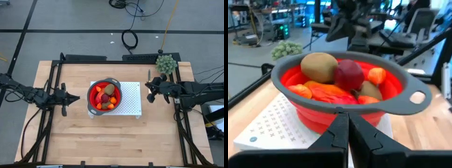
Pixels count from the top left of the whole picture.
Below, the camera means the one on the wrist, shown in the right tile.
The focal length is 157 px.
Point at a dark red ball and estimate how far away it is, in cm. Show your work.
Location: (348, 75)
Endpoints: (334, 71), (364, 79)
Apparent span = sqrt((364 - 334)^2 + (79 - 71)^2) = 31 px
Physical span: about 4.7 cm
Distance = focal length * physical span / apparent span = 157 * 4.7 / 31 = 23.8 cm
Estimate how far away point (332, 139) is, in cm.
6.6
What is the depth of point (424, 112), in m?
0.525
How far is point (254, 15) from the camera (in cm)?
463.3
